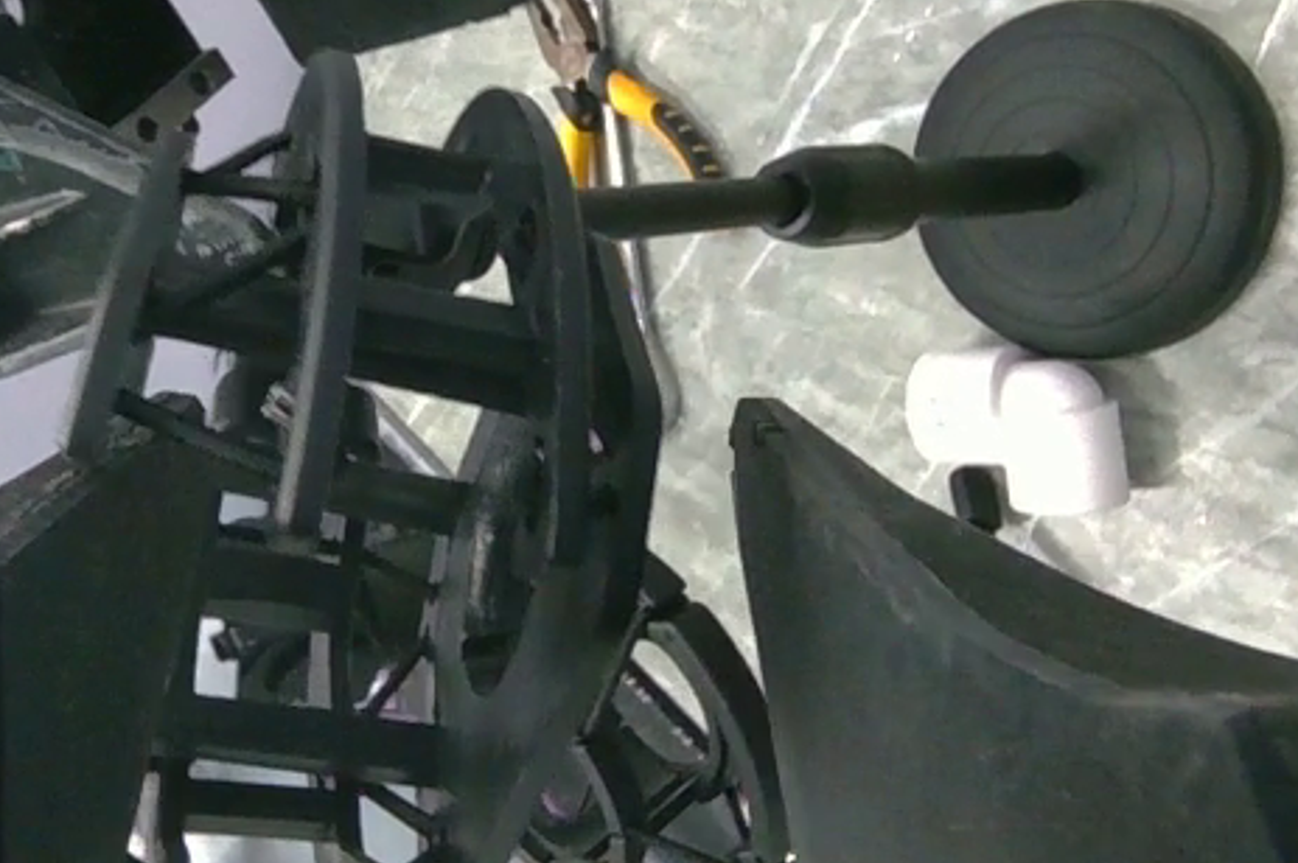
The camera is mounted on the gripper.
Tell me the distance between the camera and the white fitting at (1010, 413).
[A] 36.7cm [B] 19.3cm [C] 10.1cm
A
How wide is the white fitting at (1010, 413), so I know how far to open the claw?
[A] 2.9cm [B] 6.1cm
B
